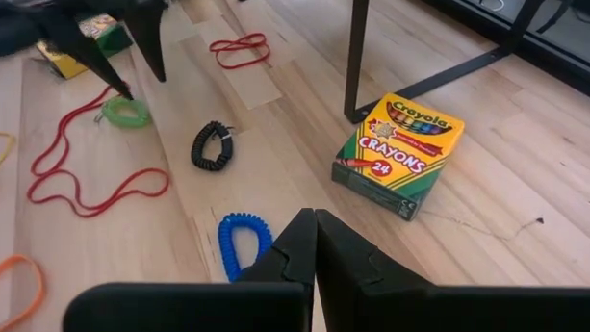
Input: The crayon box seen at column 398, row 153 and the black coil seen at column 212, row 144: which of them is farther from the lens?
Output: The black coil.
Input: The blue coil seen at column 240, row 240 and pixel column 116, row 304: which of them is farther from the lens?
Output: The blue coil seen at column 240, row 240.
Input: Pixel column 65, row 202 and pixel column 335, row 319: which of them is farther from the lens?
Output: Pixel column 65, row 202.
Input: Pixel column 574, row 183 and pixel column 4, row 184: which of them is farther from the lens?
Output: Pixel column 4, row 184.
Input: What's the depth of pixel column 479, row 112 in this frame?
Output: 304 mm.
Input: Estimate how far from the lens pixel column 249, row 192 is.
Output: 266 mm.
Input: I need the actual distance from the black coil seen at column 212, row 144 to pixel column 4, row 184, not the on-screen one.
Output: 202 mm.
